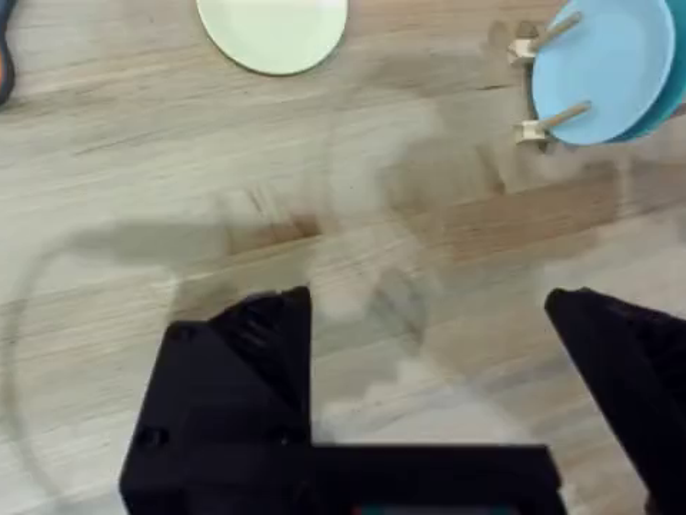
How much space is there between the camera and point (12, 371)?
337mm

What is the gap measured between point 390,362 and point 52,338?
24.8 cm

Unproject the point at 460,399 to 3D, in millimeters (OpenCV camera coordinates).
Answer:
(95, 116, 429)

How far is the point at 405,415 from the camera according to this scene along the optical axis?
415 mm

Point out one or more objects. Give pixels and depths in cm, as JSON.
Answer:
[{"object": "racked blue plates", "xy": [616, 65], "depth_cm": 38.3}, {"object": "cream plate", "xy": [275, 30], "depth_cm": 39.4}]

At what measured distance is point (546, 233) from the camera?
1.504 ft

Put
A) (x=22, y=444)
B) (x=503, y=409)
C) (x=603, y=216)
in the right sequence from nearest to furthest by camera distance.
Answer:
1. (x=22, y=444)
2. (x=503, y=409)
3. (x=603, y=216)

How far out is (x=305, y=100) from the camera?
403 millimetres

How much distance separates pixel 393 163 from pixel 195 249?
0.559ft

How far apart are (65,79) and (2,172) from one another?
78mm

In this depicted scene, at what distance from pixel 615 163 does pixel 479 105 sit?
14.1 cm

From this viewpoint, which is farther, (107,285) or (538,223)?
(538,223)

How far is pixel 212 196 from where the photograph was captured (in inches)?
14.95

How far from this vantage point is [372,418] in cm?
40.7

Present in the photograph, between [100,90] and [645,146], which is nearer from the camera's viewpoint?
[100,90]

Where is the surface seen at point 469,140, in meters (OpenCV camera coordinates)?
(0.105, -0.097, 0.441)

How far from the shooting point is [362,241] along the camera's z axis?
0.411 m

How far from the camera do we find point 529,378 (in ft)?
1.470
